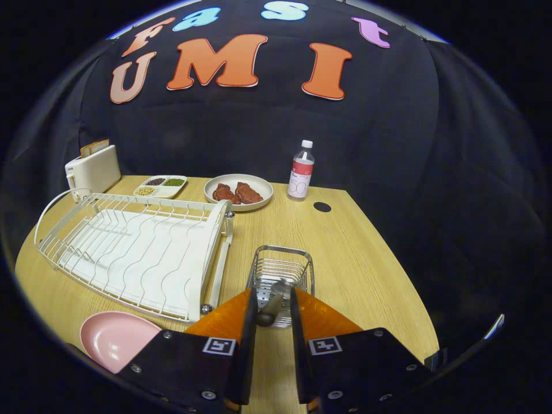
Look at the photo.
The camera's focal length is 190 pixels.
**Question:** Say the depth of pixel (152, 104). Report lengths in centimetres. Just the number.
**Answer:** 49.9

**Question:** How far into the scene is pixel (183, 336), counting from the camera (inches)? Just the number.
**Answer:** 2.4

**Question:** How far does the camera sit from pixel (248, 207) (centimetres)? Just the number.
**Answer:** 43.5

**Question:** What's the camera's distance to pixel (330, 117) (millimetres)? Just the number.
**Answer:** 549

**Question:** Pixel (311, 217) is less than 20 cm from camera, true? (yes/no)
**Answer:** no

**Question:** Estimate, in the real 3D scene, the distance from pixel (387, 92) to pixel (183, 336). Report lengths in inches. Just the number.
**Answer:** 32.0

